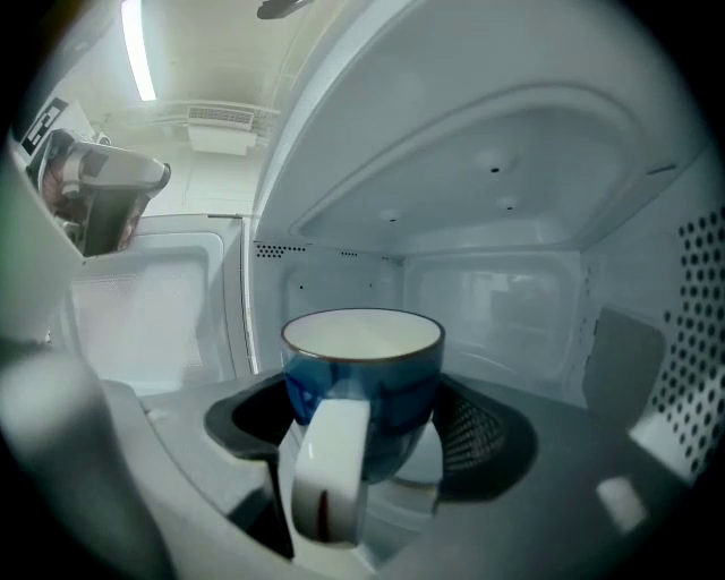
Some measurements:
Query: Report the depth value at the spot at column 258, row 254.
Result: 19.5 centimetres
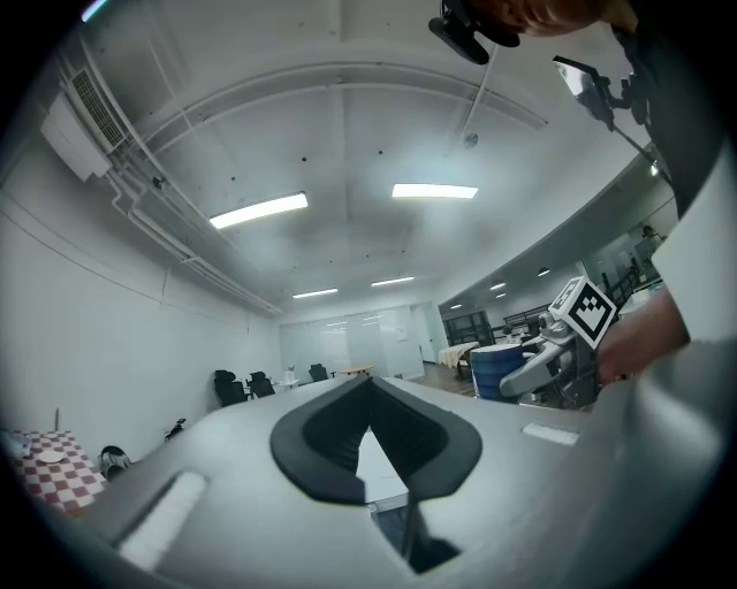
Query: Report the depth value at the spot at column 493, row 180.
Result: 265.2 centimetres
